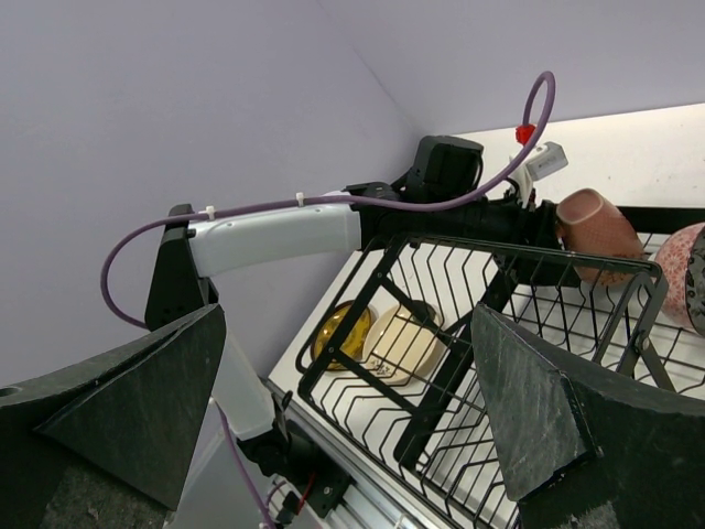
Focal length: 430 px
Could you estimate how far pixel <615, 246> is from the camera, in centimetres? -> 49.2 centimeters
If I'm looking through this camera, how far away is pixel <552, 452>, in centimetres? -> 8.5 centimeters
Identify the one closer to the camera: pixel <430, 83> or pixel <45, 284>. -> pixel <45, 284>
Answer this for the image: pixel <585, 453> closer to the camera than pixel <551, 120>? -> yes
Pixel <372, 215> from pixel <551, 120>, distance, in centimetres? -> 55.6 centimeters
